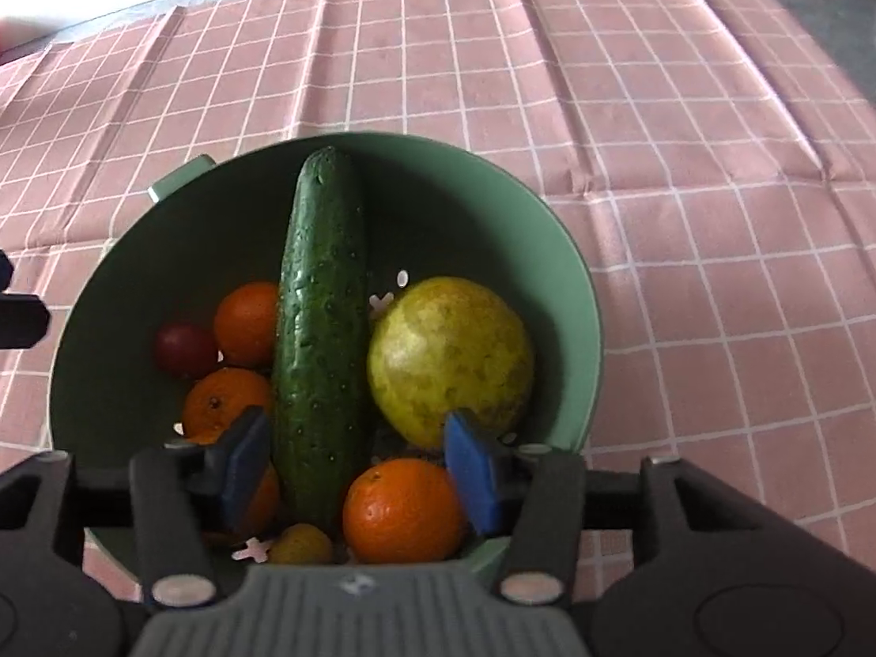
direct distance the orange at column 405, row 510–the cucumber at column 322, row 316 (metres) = 0.078
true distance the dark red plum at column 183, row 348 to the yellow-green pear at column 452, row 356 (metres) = 0.119
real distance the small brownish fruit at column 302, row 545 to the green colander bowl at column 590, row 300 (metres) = 0.130
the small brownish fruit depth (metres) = 0.196
